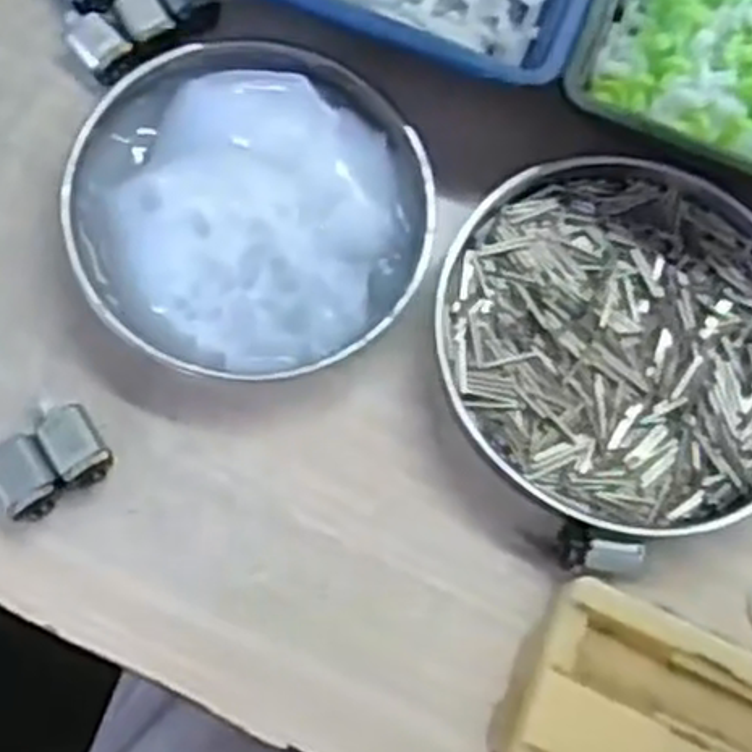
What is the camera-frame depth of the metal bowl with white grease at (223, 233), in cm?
39.7
